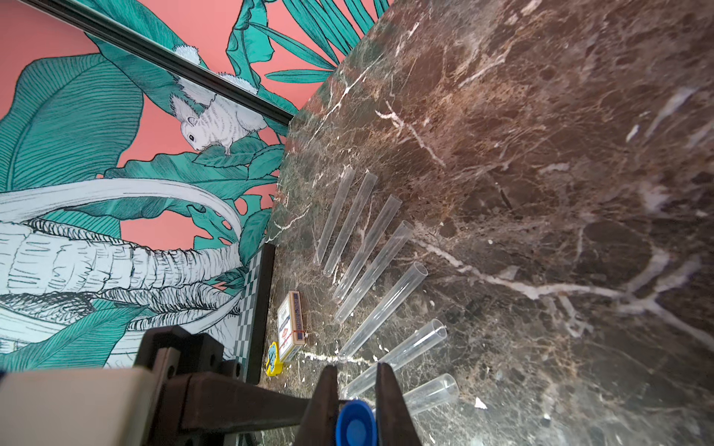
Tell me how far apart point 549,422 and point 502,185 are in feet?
0.448

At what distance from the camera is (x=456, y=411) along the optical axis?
17.6 centimetres

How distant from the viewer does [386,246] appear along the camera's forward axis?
271 millimetres

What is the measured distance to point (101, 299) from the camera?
543mm

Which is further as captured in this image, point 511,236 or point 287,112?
point 287,112

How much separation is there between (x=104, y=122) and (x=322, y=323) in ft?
2.132

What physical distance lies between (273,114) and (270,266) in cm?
43.7

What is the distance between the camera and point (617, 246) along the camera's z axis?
0.420 ft

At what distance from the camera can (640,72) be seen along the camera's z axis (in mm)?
135

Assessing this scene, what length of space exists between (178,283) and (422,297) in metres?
0.640

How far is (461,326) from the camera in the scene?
0.614ft

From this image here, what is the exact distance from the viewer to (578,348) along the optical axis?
0.132 metres

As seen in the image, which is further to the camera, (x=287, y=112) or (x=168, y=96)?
(x=287, y=112)

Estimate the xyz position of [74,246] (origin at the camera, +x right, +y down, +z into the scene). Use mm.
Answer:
(-584, 35, 523)

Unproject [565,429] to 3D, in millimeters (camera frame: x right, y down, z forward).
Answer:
(110, 98, 130)

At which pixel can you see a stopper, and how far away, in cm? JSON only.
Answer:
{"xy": [355, 427], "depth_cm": 7.8}

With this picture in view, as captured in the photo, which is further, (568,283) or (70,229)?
(70,229)

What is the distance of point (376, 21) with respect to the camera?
1.470 feet
